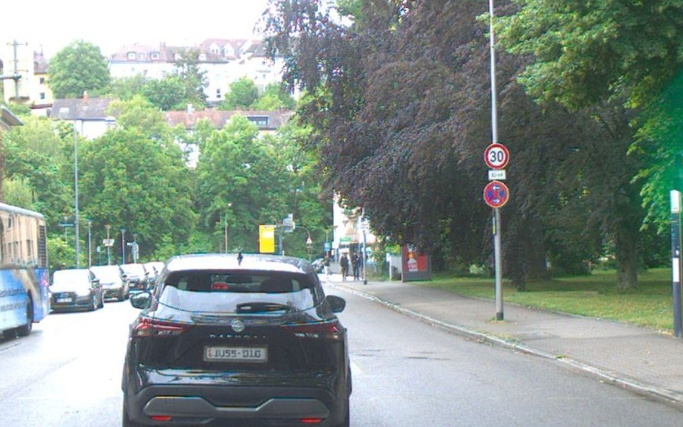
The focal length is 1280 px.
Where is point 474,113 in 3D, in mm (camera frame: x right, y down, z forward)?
(3609, -2587, 35287)

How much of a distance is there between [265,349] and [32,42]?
19508 millimetres

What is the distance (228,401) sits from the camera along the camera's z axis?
365 inches

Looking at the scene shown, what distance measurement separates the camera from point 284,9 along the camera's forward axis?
2196 inches

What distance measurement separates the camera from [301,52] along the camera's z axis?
189ft

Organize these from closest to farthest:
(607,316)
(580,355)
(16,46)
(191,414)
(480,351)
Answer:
(191,414) → (580,355) → (480,351) → (16,46) → (607,316)

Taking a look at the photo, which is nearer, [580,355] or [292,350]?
[292,350]

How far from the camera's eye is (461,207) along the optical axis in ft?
189

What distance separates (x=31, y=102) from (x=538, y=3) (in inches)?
427

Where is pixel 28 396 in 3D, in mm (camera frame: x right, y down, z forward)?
(-3692, 2059, 14956)

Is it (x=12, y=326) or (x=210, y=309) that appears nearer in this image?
(x=210, y=309)

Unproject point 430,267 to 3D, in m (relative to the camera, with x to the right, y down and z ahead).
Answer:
(4.60, 2.68, 67.01)

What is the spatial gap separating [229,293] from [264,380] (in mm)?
663

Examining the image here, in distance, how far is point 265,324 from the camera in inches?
370

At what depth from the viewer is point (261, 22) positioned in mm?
56559

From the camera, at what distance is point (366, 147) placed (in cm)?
5576

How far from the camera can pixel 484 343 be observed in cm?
2556

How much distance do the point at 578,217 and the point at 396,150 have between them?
340 inches

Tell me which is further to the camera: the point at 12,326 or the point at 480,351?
the point at 12,326

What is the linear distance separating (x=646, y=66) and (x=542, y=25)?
93.3 inches

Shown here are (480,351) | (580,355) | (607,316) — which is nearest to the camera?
(580,355)

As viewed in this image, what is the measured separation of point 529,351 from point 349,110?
3458 cm

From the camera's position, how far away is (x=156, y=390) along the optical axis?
932 centimetres
